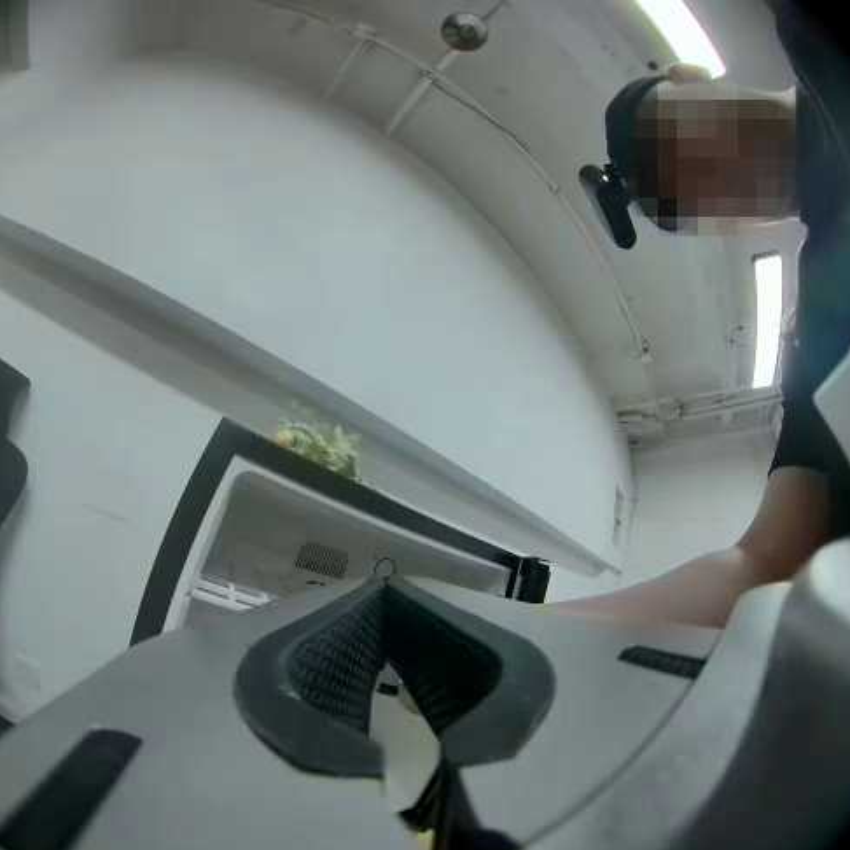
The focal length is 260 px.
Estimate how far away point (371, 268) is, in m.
0.747
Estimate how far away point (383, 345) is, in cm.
73.7
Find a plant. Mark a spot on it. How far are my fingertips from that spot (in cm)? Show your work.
Where the fingertips would meet: at (406, 567), depth ≈ 11.0 cm
Plant: at (317, 439), depth ≈ 40.2 cm
Ahead = object depth - fingertip depth = 40.2 - 11.0 = 29.2 cm
Right of the fingertips ≈ -11.9 cm
Down from the fingertips ≈ -6.3 cm
Distance = √(ahead² + right² + down²) = √(29.2² + (-11.9)² + (-6.3)²) = 32.2 cm
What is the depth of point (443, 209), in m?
1.022
